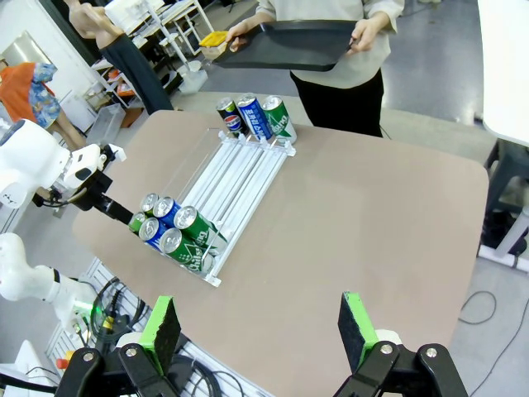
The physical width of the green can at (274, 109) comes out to 50 mm.
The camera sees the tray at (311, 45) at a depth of 655 mm.
